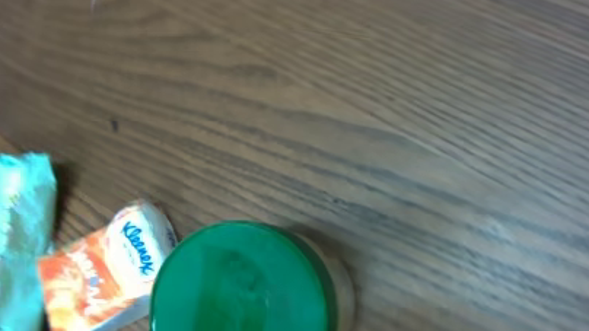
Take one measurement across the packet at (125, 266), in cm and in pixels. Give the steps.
True size ≈ 7.8 cm
Endpoints: (47, 314), (174, 237)
Apparent size = √((174 − 47)² + (314 − 237)²) = 149 px
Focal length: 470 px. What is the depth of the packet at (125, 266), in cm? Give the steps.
Distance = focal length × true size ÷ apparent size = 470 × 7.8 ÷ 149 = 24.6 cm
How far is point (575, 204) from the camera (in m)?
0.21
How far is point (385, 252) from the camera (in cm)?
23.2
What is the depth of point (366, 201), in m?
0.24
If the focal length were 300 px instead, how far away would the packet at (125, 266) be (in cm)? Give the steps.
Distance = focal length × true size ÷ apparent size = 300 × 7.8 ÷ 149 = 15.7 cm
